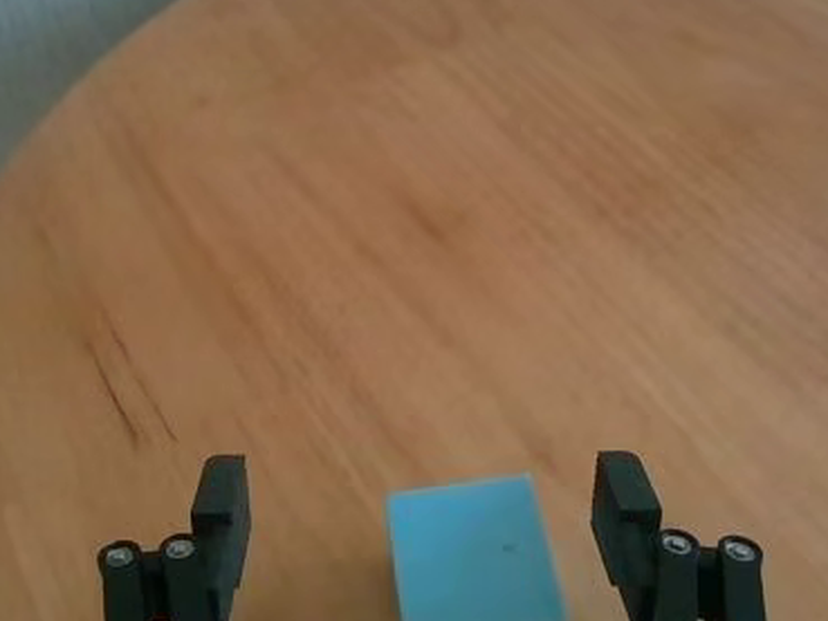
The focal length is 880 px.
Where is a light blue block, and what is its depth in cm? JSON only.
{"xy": [470, 543], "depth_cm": 17.0}
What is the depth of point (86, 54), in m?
0.43
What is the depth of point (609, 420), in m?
0.22
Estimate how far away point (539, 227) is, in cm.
26.5
